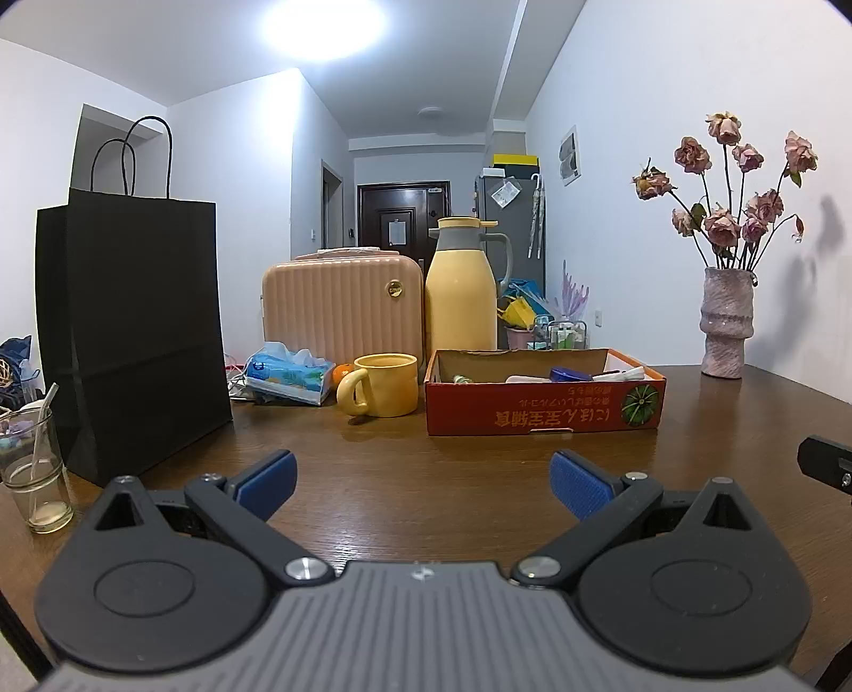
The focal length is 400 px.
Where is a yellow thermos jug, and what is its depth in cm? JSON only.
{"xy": [463, 291], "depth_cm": 70.7}
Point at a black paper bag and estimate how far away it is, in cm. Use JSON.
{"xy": [125, 270], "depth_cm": 34.2}
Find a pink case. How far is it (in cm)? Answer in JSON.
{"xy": [333, 306], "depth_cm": 70.7}
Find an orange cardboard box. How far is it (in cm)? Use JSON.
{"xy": [486, 407], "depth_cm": 48.6}
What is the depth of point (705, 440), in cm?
42.2
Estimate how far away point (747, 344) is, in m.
0.827
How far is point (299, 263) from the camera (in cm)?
69.7
